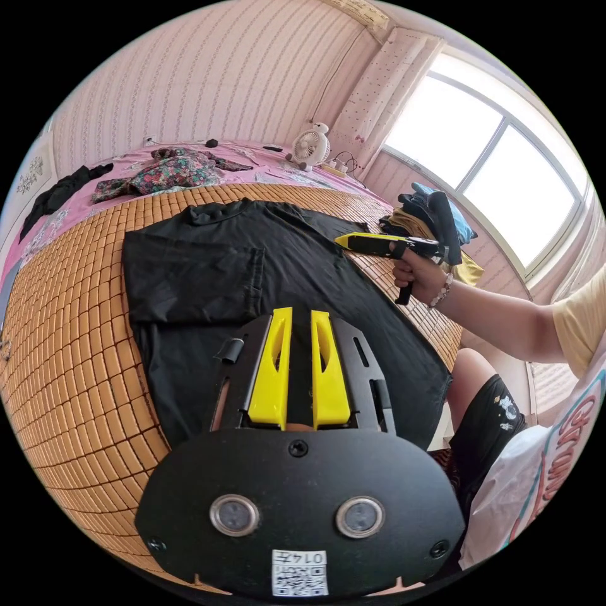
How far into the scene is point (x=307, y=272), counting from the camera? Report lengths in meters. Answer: 0.331
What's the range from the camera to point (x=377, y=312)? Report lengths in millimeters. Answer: 330
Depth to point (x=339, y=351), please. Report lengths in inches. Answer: 3.5
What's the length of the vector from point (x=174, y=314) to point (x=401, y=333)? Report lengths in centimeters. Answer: 38.4
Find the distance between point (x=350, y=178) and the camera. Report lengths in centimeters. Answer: 105.2
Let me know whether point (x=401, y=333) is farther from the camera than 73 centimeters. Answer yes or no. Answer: No.
